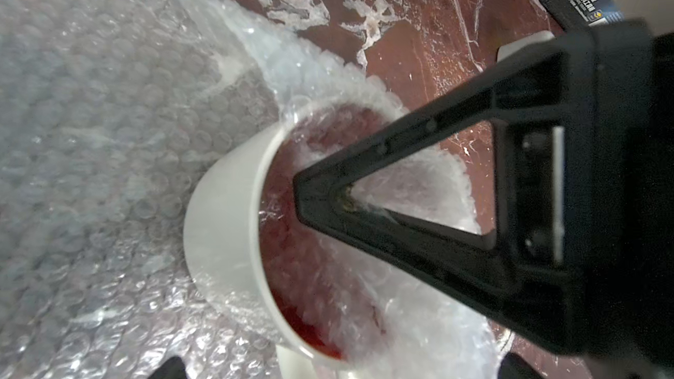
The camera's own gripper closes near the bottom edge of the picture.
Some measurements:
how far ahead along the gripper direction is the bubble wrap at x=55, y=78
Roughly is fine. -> 8cm
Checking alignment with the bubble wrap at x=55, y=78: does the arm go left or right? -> Left
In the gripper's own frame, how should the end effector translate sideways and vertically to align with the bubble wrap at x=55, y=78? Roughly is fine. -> Left 12cm, then up 6cm
